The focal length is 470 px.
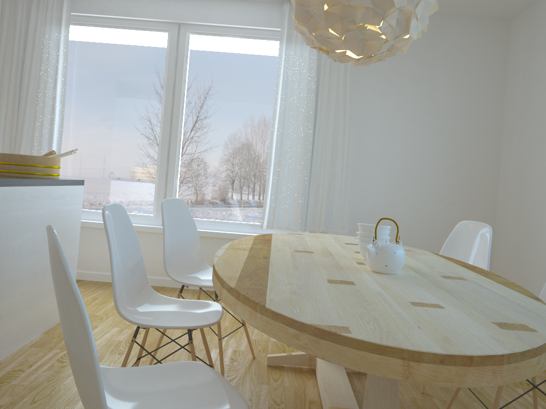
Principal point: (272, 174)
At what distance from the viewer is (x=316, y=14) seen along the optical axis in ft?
6.28

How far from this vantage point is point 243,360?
8.92 feet

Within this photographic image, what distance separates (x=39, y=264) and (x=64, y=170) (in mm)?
1870

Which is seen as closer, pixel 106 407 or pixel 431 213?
pixel 106 407

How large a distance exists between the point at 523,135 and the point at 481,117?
1.55ft

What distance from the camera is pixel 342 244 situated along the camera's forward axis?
2604mm

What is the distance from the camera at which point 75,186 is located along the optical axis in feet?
10.5

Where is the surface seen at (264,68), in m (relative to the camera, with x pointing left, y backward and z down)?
(0.08, -4.47, -1.01)

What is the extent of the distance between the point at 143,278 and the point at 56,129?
8.99 ft

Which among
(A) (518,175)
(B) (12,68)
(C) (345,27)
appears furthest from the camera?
(B) (12,68)

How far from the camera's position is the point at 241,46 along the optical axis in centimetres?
447

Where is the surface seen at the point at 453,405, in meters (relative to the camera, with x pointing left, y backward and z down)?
(-0.90, -2.35, 1.15)

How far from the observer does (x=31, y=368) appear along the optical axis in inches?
94.0

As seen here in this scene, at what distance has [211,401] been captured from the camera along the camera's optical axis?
1.23 m

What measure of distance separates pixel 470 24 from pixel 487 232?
242 cm

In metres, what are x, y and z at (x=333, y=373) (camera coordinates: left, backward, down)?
(-0.31, -2.39, 1.01)

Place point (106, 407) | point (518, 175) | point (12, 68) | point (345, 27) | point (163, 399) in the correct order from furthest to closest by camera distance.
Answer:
1. point (12, 68)
2. point (518, 175)
3. point (345, 27)
4. point (163, 399)
5. point (106, 407)

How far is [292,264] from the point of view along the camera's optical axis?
6.00 feet

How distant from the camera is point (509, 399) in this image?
248 cm

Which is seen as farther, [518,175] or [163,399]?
[518,175]

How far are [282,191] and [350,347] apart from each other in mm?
3248

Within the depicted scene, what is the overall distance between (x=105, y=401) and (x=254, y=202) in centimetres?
352

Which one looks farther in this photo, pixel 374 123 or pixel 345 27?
pixel 374 123
